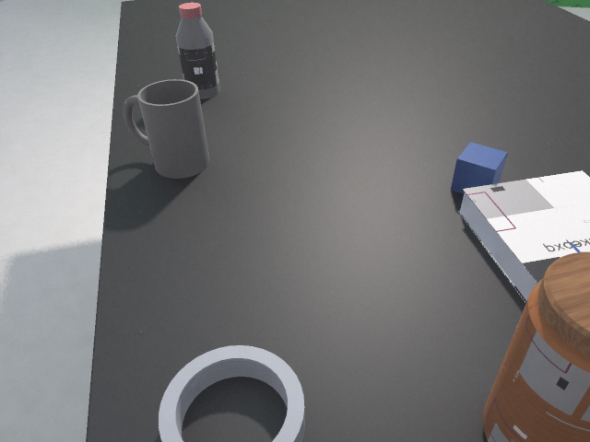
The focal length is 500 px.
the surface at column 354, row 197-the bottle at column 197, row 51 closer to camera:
The surface at column 354, row 197.
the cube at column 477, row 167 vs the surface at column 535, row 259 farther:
The cube at column 477, row 167.
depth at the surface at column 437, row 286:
44.9cm.
